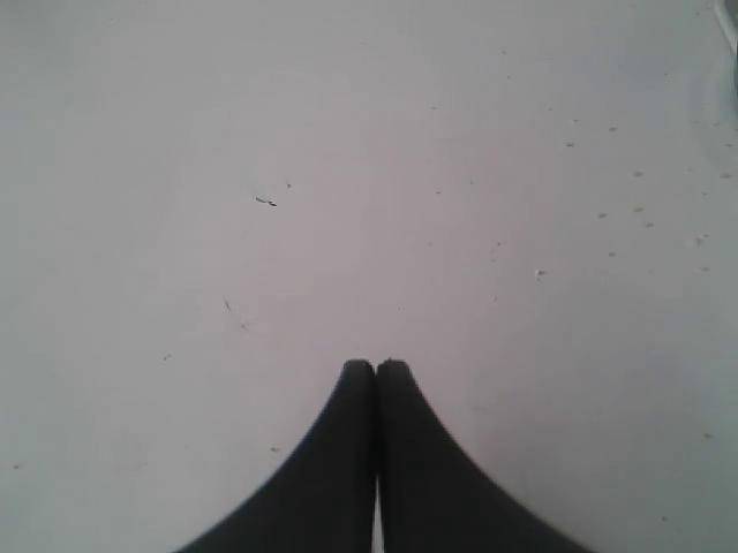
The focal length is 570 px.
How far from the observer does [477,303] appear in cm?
25.6

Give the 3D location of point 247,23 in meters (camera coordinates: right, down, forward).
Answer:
(-0.093, -0.176, 0.442)

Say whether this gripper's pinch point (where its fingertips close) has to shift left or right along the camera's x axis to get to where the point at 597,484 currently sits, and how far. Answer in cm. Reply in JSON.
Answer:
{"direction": "right", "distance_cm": 8.0}

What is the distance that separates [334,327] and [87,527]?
119 millimetres

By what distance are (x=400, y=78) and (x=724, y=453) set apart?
275 millimetres

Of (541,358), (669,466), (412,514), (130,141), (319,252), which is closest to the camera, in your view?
(412,514)

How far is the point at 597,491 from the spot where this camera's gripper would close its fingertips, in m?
0.125

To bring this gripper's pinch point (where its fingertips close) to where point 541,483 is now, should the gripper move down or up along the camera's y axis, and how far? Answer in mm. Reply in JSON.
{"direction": "down", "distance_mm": 51}

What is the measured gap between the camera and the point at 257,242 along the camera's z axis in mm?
294

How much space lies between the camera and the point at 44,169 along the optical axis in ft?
1.148

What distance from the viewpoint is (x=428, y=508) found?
0.067 metres

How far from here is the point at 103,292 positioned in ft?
0.922

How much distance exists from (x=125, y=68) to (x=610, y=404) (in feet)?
1.269

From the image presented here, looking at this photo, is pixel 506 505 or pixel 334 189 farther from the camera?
pixel 334 189

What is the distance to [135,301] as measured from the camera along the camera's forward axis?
27.5 cm

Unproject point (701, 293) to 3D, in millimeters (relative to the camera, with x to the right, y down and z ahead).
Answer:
(146, 18, 251)

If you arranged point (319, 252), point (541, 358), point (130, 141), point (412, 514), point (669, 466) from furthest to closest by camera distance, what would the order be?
point (130, 141) > point (319, 252) > point (541, 358) > point (669, 466) > point (412, 514)

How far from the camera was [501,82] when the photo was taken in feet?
1.192

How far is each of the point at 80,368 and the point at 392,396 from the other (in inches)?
8.10

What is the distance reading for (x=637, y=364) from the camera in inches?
9.08

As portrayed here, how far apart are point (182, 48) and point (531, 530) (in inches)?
17.22

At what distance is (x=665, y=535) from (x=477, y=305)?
0.107 metres

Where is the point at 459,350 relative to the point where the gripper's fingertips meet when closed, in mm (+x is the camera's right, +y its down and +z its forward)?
(38, 11, 122)

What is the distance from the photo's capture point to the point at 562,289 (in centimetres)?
25.8

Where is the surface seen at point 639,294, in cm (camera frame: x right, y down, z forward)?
(12.0, 1.9, 25.3)

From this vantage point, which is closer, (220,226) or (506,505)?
(506,505)

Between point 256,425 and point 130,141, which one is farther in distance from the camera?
point 130,141
